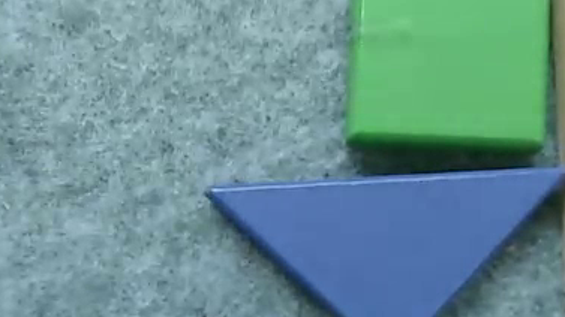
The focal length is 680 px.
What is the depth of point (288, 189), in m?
0.119
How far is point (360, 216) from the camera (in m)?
0.117
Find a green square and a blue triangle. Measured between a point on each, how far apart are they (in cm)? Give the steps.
Green square: pixel (448, 30), depth ~ 11.8 cm
Blue triangle: pixel (382, 248), depth ~ 11.6 cm
Gap in the image plane ~ 4.0 cm
Depth gap = 11.8 - 11.6 = 0.2 cm
Total distance = sqrt(gap in the image plane**2 + depth gap**2) = sqrt(4.0**2 + 0.2**2) = 4.0 cm
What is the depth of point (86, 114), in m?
0.132
